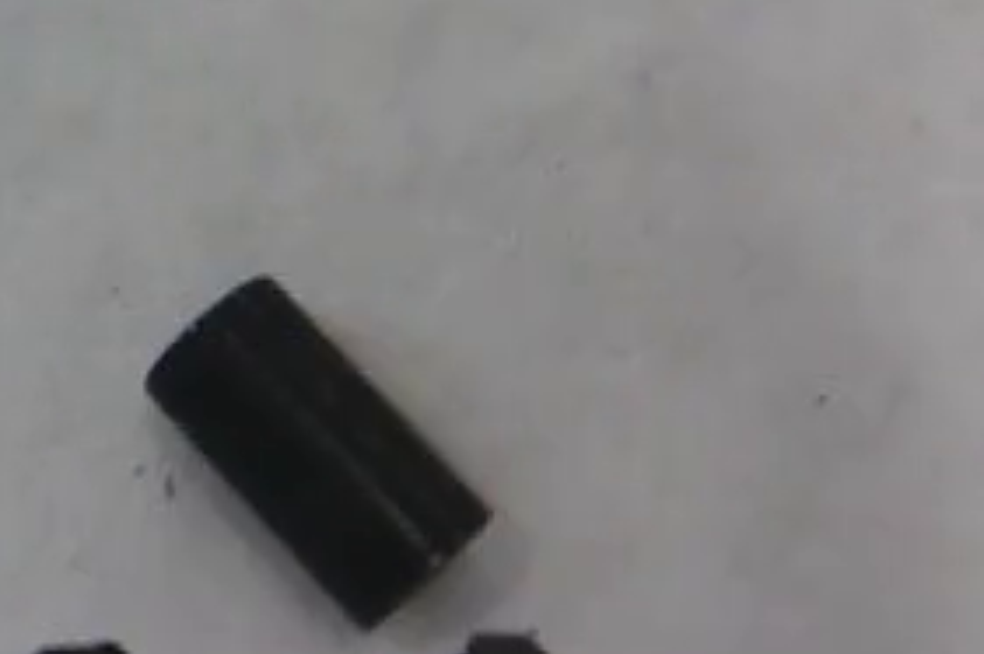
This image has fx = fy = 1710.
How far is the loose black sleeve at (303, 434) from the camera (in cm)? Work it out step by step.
Real size ≈ 3.3 cm
Edges: (200, 319), (431, 577)
Apparent size = √((431 - 200)² + (577 - 319)²) = 346 px
Distance = focal length × real size / apparent size = 1710 × 3.3 / 346 = 16.3 cm
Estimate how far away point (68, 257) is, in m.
0.184
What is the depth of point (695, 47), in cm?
18.9
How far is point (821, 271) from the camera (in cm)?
18.3
